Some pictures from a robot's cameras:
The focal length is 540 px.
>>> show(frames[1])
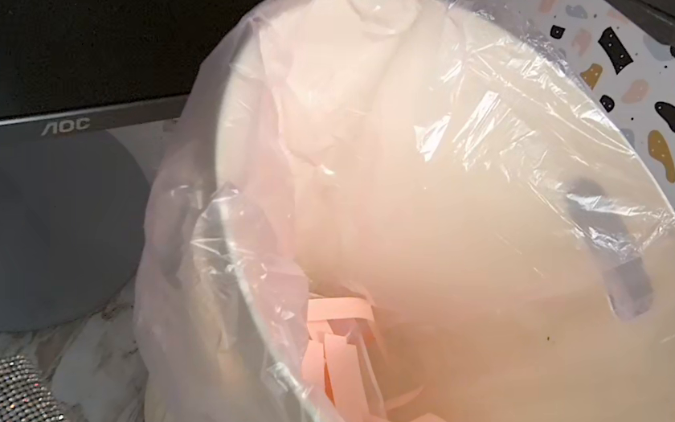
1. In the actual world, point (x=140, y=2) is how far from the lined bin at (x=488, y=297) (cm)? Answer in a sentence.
I'd say 26.5 cm.
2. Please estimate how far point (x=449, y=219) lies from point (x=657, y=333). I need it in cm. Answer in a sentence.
I get 13.0 cm.
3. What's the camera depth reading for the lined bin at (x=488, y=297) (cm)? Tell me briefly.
About 36.2 cm.
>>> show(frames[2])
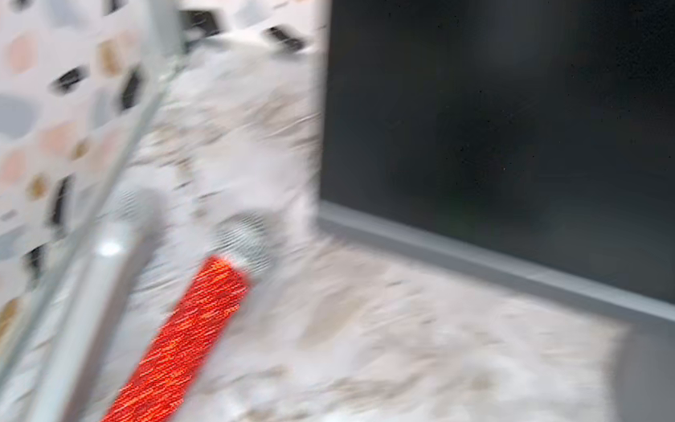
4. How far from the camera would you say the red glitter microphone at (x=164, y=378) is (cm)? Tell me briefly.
Depth: 35.2 cm.
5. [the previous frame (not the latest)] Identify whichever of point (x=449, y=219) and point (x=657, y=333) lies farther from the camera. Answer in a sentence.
Point (x=449, y=219) is further away.
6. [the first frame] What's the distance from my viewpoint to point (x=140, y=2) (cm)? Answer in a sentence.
The camera is 25.1 cm from point (x=140, y=2).
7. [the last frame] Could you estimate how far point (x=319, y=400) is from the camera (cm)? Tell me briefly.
38.1 cm, roughly.
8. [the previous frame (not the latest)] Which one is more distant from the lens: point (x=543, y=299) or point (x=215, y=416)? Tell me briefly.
Farther: point (x=543, y=299)
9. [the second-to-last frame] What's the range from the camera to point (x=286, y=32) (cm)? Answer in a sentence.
I'd estimate 23.0 cm.
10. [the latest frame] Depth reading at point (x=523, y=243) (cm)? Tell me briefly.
Looks like 20.1 cm.
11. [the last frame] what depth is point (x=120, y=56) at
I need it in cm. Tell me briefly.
Approximately 56.6 cm.
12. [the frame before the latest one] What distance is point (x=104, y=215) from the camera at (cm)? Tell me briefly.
Somewhere near 45.9 cm.
